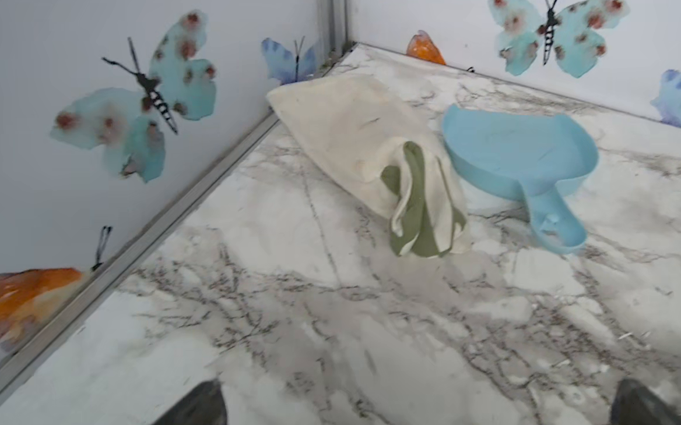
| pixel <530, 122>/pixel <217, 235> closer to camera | Pixel <217, 235> |
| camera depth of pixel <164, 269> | 30 centimetres |
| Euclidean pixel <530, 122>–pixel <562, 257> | 15 centimetres |
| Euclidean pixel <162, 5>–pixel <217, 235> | 18 centimetres |
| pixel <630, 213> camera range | 29 centimetres |
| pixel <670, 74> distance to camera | 37 centimetres |
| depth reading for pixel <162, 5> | 33 centimetres |
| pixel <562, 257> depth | 27 centimetres |
